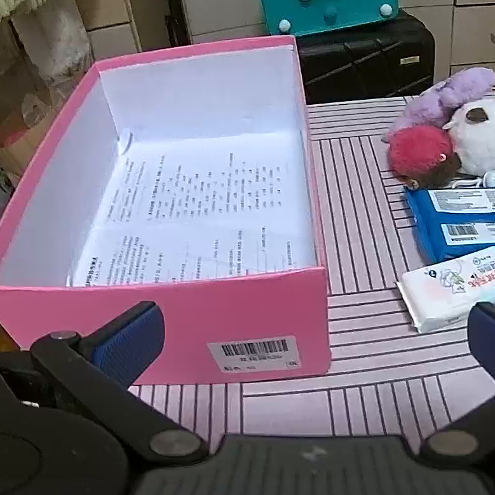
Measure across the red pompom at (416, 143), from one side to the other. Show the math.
True size ≈ 4.6 cm
Opposite edges: (409, 126), (428, 172)
Apparent size = sqrt((428 - 409)^2 + (172 - 126)^2) = 50 px
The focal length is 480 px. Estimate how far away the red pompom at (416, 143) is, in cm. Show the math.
Depth = focal length * true size / apparent size = 480 * 4.6 / 50 = 44.2 cm
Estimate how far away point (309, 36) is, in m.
0.995
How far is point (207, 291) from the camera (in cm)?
21.9
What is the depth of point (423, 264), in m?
0.357
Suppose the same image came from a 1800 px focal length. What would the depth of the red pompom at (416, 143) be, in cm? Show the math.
Depth = focal length * true size / apparent size = 1800 * 4.6 / 50 = 165.6 cm
